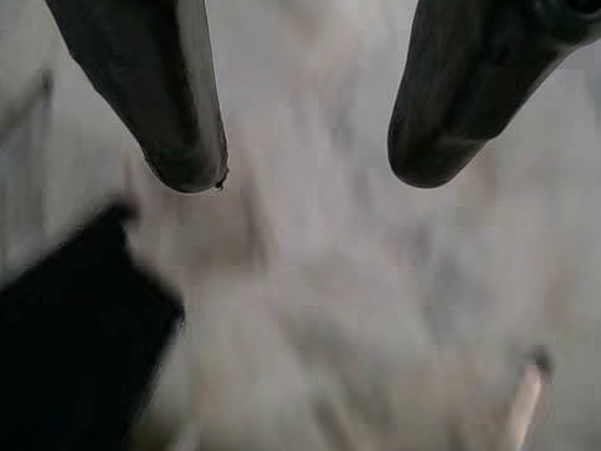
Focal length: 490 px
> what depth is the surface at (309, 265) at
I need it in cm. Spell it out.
Ninety-one centimetres.
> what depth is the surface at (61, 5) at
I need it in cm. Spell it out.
Six centimetres.
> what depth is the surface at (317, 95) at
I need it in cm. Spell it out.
Seventy-seven centimetres.
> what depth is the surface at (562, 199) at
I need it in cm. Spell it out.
Seventy-five centimetres.
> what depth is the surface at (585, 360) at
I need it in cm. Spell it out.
Eighty-three centimetres.
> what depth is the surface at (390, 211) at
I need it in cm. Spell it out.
Eighty-one centimetres.
